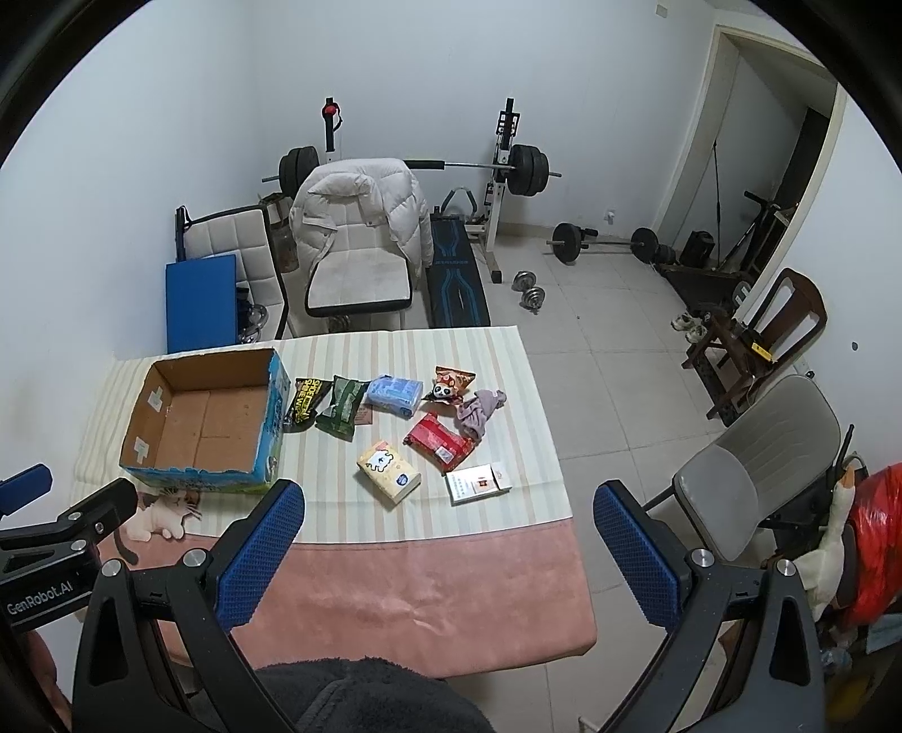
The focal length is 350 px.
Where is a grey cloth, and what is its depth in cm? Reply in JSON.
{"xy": [480, 409], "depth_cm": 65.0}
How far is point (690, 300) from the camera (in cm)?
217.7
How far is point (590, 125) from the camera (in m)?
1.751
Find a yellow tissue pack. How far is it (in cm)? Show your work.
Position in the image: (389, 471)
Opposite edges: (367, 450), (410, 492)
Span in pixels = sqrt((410 - 367)**2 + (492 - 450)**2) = 60 px
Physical span ~ 10.3 cm
Distance = focal length * physical span / span in pixels = 350 * 10.3 / 60 = 60.1 cm
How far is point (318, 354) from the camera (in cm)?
75.2
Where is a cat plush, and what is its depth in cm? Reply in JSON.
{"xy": [164, 511], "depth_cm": 49.5}
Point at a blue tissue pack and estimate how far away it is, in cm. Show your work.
Position in the image: (395, 393)
Opposite edges: (368, 387), (420, 402)
Span in pixels = sqrt((420 - 368)**2 + (402 - 387)**2) = 54 px
Physical span ~ 10.9 cm
Distance = focal length * physical span / span in pixels = 350 * 10.9 / 54 = 70.6 cm
